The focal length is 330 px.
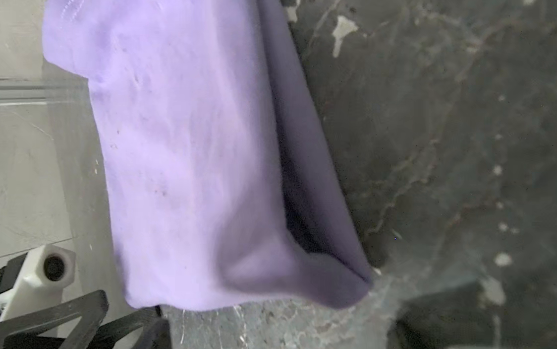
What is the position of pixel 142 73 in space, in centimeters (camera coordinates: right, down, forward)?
(-6.9, -4.8, 16.7)

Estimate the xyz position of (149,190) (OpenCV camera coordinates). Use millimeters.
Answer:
(-70, 7, 183)

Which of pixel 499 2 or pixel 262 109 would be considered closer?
pixel 499 2

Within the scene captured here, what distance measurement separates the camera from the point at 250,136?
0.109m

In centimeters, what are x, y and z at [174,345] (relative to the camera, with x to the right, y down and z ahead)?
(-7.3, 11.0, 24.5)

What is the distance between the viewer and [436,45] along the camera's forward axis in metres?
0.075

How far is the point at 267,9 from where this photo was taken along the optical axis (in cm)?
11.0

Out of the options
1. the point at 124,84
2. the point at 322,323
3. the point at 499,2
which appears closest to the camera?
the point at 499,2

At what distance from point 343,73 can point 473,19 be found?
1.41 inches

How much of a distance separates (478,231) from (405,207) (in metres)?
0.018

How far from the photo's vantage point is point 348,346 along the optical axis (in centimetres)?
11.3

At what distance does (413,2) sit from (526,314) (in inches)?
2.72

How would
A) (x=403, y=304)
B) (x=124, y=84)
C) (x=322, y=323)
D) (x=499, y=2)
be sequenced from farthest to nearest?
(x=124, y=84)
(x=322, y=323)
(x=403, y=304)
(x=499, y=2)

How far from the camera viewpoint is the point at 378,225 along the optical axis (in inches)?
3.78

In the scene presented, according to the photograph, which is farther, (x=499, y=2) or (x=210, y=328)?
(x=210, y=328)

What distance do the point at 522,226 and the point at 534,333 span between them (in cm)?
2.1

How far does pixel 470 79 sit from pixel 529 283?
42 mm

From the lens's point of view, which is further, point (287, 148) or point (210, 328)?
point (210, 328)

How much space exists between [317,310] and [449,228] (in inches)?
2.34

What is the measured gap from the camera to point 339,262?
106 mm

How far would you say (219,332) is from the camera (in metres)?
0.185

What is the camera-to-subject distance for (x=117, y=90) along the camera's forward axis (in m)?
0.193

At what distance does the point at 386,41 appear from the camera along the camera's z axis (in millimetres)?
84
